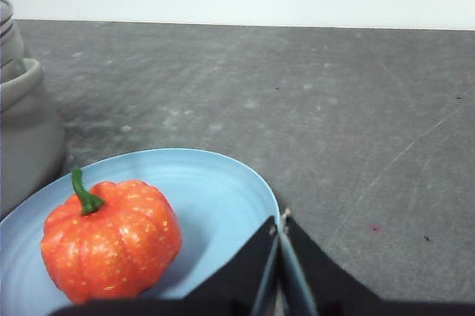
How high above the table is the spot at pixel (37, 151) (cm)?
Approx. 5.4 cm
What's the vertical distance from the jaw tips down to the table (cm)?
Approx. 11.7 cm
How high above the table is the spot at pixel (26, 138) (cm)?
Approx. 6.9 cm
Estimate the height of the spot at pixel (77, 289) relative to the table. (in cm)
Approx. 3.7 cm
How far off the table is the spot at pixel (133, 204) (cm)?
Approx. 5.8 cm
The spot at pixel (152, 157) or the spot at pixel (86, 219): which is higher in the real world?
The spot at pixel (86, 219)
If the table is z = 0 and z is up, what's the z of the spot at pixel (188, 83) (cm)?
Approx. 0.0 cm
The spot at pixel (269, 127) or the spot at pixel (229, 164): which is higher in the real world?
The spot at pixel (229, 164)
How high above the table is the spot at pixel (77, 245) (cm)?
Approx. 5.6 cm
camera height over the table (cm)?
Approx. 21.4 cm
